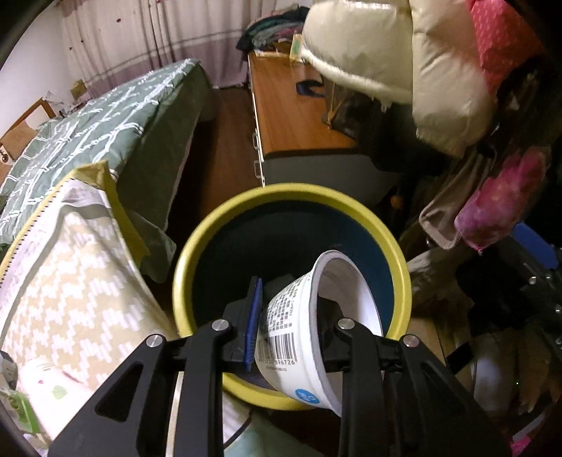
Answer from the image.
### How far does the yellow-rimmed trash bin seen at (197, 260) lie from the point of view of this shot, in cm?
21.3 cm

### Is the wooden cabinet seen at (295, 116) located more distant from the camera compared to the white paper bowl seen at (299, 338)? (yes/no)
yes

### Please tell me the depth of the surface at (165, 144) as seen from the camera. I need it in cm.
84.5 cm

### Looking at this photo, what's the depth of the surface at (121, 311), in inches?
5.0 in

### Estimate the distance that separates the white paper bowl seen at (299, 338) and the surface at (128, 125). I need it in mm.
963 mm

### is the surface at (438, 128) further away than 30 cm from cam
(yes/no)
no

